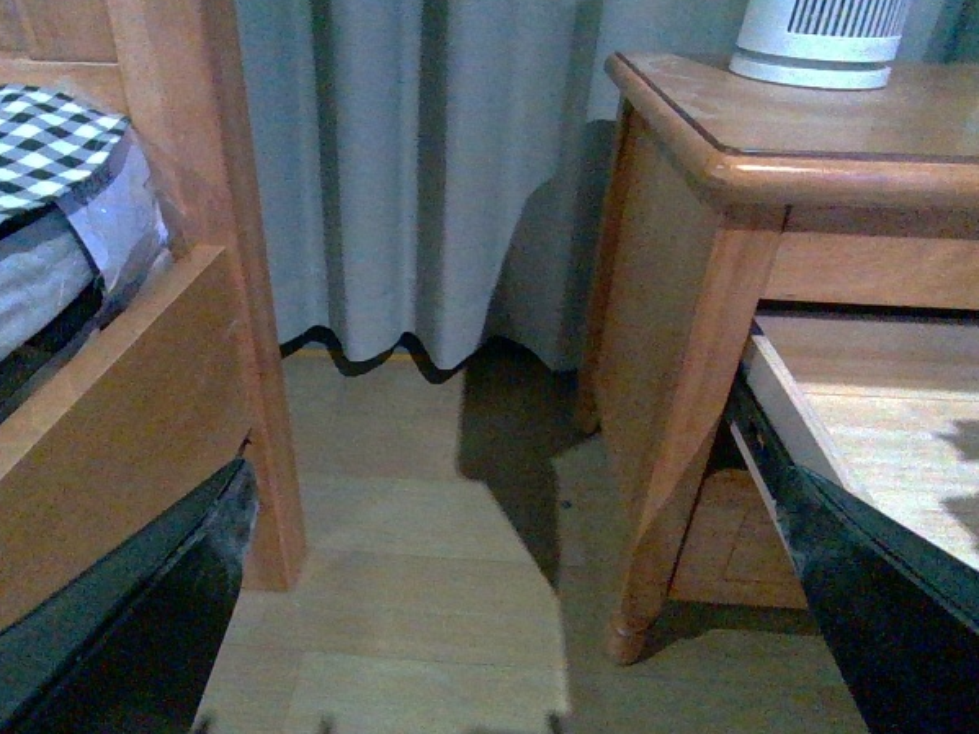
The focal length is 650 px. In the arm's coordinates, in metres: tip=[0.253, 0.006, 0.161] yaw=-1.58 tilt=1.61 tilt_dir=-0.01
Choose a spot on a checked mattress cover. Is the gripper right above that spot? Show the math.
Checked mattress cover: at (15, 152)
Where the gripper would land: below the image
Error right in the image ≈ -0.250 m
Error up in the image ≈ 0.284 m
Image right, in the arm's axes = (cos(yaw), sin(yaw)) = (cos(-1.58), sin(-1.58)) = (-0.009, -1.000)
Image up, in the arm's axes = (-sin(yaw), cos(yaw)) = (1.000, -0.009)
Move = error right × image right + error up × image up = -0.250 × (-0.009, -1.000) + 0.284 × (1.000, -0.009) = (0.286, 0.247) m
New position = tip + move = (0.253, 0.006) + (0.286, 0.247) = (0.539, 0.253) m
Distance to move = √(0.286² + 0.247²) = 0.378 m
Lined up (within 0.02 m)? 0.378 ≥ 0.02, so no
